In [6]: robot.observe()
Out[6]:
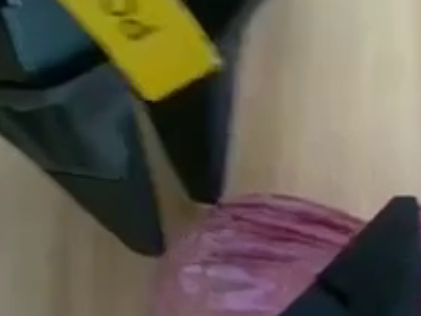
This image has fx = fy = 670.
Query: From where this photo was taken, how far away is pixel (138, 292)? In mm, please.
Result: About 282 millimeters.
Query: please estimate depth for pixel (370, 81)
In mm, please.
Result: About 271 millimeters.
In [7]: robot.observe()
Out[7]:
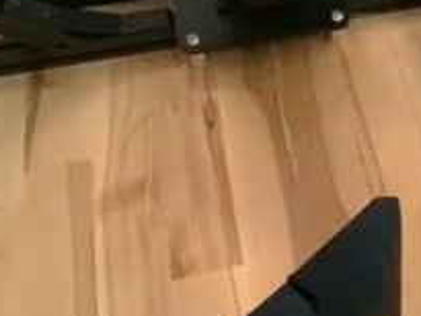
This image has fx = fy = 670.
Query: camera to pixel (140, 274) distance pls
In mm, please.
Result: About 441 millimeters.
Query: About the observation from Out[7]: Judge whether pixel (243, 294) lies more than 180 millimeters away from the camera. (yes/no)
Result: Yes.
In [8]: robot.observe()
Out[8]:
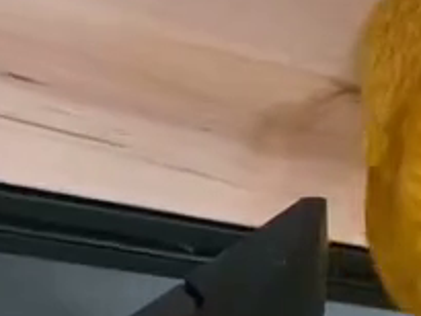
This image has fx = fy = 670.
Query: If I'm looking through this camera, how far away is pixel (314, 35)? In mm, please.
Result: About 172 millimeters.
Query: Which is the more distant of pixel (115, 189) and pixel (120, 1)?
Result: Pixel (115, 189).
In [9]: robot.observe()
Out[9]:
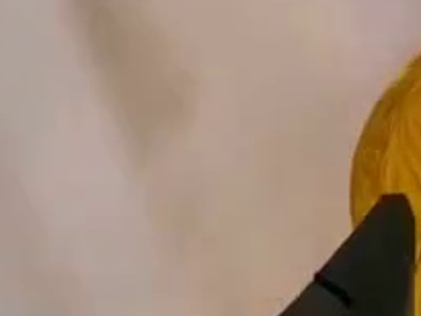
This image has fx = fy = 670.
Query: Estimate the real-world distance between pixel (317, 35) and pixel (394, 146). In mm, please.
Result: About 89 millimeters.
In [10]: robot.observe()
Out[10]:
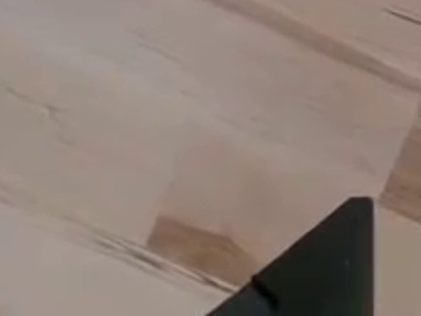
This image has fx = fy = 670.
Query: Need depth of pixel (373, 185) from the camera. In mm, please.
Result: About 219 millimeters.
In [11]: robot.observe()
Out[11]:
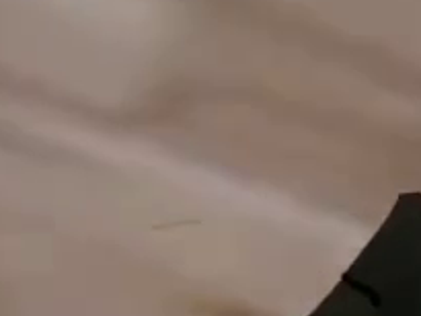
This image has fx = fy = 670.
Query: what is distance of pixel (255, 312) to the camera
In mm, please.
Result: About 219 millimeters.
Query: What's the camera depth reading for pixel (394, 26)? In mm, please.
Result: About 165 millimeters.
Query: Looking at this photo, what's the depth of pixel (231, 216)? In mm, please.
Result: About 204 millimeters.
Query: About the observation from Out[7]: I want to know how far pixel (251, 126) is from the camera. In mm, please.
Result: About 479 millimeters.
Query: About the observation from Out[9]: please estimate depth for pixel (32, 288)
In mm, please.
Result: About 244 millimeters.
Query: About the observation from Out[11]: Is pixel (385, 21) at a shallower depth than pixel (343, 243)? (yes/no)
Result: Yes.
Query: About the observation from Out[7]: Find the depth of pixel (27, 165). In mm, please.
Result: About 493 millimeters.
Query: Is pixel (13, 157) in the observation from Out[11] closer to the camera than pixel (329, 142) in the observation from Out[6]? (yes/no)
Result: Yes.
